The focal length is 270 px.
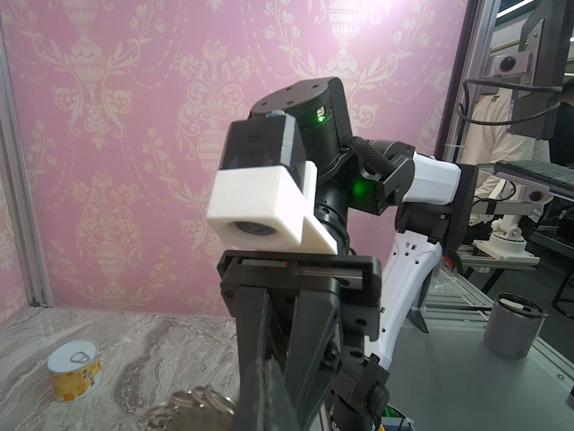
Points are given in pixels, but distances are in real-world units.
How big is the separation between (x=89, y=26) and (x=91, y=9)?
3.0cm

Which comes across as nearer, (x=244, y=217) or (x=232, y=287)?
(x=244, y=217)

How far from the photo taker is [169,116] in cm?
60.8

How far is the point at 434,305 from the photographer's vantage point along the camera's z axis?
0.83 meters

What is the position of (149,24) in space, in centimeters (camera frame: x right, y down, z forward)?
(-29.4, -37.8, 55.6)

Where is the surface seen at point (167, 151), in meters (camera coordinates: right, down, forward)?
(-0.286, -0.143, 0.627)

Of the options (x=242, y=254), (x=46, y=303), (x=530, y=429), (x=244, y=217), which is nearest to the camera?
(x=244, y=217)

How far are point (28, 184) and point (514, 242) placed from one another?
1602 millimetres

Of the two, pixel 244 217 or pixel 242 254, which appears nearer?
pixel 244 217

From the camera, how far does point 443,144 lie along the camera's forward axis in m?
0.65

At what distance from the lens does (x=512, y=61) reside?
0.57m

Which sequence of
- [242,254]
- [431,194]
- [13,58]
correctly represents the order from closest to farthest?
1. [242,254]
2. [431,194]
3. [13,58]

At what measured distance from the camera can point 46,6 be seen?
0.53m

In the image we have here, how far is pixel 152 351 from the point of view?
1.831ft

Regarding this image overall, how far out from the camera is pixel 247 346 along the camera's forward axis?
0.455 feet

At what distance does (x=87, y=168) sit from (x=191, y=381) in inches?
20.44

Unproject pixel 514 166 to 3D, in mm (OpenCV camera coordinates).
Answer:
(430, -87, 562)

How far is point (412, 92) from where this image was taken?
0.63 metres

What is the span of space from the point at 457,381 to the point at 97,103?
955mm

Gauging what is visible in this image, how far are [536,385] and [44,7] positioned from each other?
1.25 m

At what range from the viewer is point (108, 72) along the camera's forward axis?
573mm

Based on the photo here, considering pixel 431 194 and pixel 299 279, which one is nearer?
pixel 299 279

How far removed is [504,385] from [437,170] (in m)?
0.49
